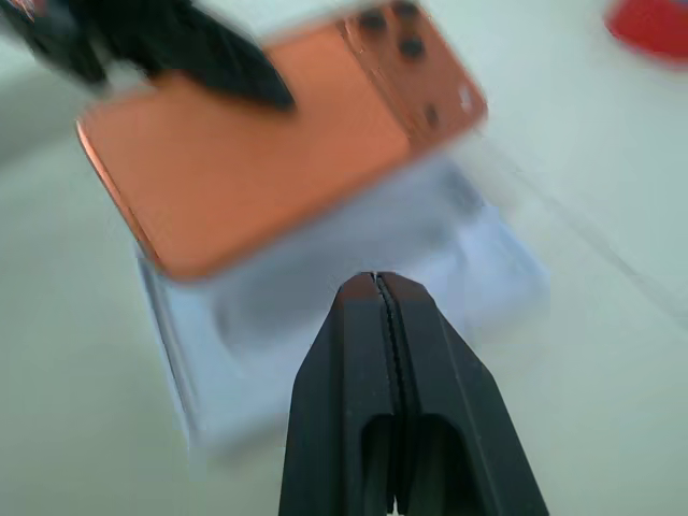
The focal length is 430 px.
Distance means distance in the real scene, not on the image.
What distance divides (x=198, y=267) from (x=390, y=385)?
0.10 meters

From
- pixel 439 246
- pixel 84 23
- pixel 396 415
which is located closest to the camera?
pixel 396 415

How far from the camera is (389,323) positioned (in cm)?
7.3

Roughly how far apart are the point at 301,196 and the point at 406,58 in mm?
83

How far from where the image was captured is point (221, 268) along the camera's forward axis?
5.90 inches

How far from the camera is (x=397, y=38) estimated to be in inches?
7.41

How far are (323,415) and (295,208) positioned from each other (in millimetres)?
108

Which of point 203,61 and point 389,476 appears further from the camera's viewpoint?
point 203,61

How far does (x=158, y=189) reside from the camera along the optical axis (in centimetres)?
15.3

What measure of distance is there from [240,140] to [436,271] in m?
0.11

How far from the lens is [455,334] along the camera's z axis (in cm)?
7.0

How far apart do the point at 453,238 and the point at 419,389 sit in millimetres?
175

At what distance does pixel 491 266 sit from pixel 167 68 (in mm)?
174

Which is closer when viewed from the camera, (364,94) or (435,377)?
(435,377)

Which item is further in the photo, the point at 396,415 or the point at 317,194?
the point at 317,194

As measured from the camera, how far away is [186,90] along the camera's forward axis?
16.3 centimetres

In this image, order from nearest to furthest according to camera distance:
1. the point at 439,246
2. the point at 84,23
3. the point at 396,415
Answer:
1. the point at 396,415
2. the point at 84,23
3. the point at 439,246

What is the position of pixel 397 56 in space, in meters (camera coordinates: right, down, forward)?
(0.026, -0.089, 0.186)

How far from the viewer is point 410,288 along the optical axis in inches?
3.18

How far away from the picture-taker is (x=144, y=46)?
0.535 feet

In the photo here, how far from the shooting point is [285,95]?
0.17 m

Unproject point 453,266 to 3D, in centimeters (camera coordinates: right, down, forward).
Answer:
(5.8, 0.4, 21.6)

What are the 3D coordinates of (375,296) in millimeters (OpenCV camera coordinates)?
(7, 7, 80)
